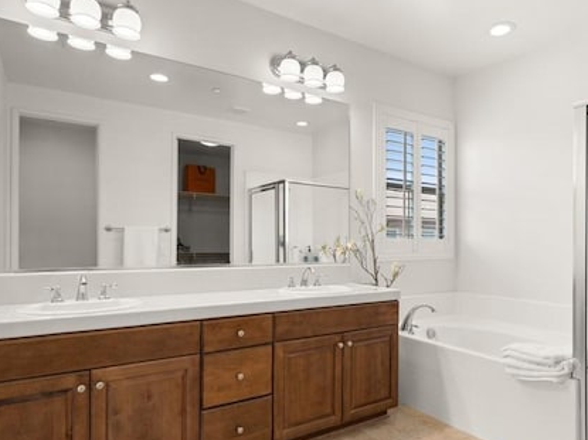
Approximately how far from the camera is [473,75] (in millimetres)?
3724

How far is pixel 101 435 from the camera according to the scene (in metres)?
1.79

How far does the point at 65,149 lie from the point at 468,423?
271cm

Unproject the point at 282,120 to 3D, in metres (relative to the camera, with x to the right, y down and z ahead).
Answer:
(-0.06, -0.66, 2.98)

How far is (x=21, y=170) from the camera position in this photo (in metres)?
2.28

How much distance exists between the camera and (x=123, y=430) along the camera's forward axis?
6.02 ft

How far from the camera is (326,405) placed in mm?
2365

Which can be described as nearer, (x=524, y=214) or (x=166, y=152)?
(x=166, y=152)

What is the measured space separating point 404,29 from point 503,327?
2.34m

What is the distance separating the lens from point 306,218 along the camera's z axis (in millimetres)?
3047

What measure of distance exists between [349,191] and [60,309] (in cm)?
198

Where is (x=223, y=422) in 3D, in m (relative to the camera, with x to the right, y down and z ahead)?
(-0.33, 0.95, 2.05)

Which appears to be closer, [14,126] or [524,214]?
[14,126]

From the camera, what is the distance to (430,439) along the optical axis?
2416mm

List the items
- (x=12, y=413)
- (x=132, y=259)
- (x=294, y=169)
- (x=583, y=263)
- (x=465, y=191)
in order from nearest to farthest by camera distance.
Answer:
(x=12, y=413), (x=583, y=263), (x=132, y=259), (x=294, y=169), (x=465, y=191)

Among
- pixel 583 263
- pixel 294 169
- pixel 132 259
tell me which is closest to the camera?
pixel 583 263

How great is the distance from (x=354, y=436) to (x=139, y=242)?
1650 mm

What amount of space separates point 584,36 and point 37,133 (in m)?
3.43

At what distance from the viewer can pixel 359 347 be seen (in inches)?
98.9

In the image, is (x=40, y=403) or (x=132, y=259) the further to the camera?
(x=132, y=259)

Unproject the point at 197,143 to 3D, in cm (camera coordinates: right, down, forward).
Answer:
(-56, -45, 268)

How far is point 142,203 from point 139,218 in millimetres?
88

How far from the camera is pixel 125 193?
97.5 inches
